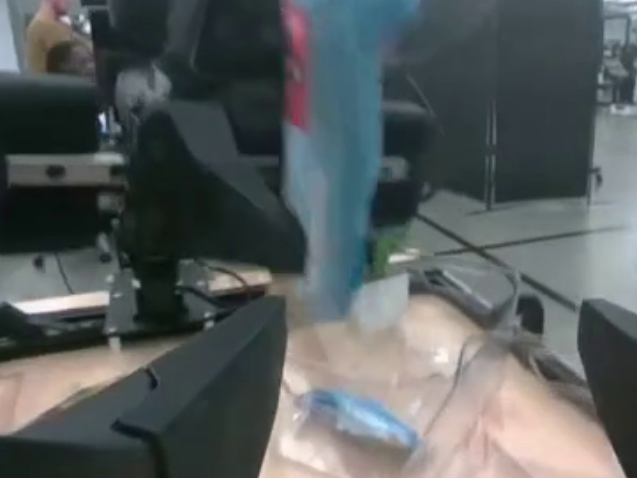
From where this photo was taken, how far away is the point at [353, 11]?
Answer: ~5.2 in
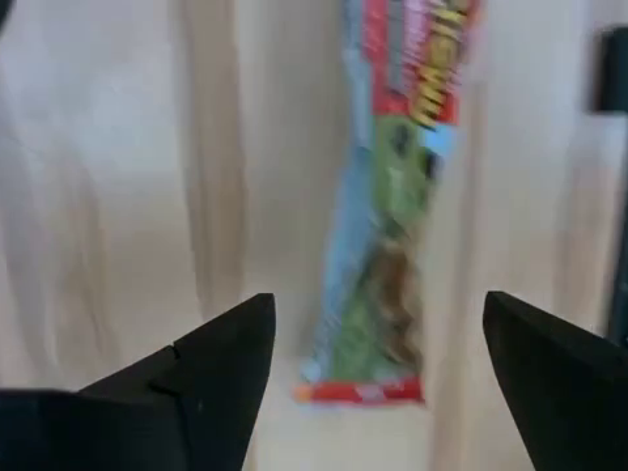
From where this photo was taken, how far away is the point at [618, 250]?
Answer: ~5.5 in
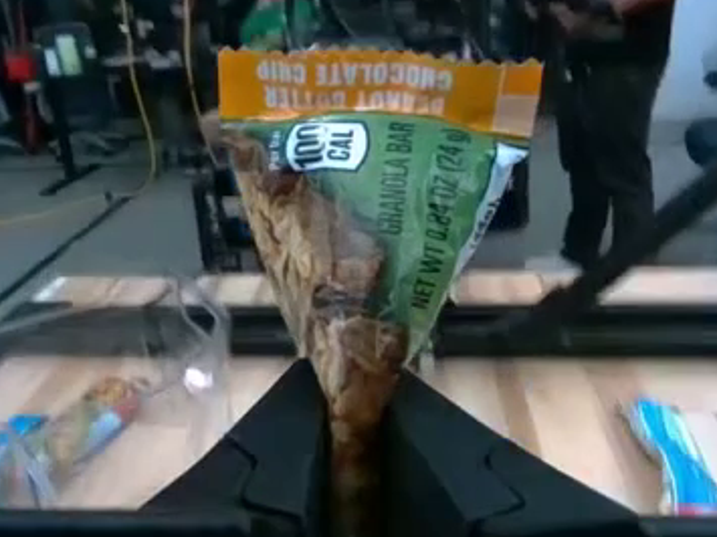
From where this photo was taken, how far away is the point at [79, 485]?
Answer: ~17.2 in
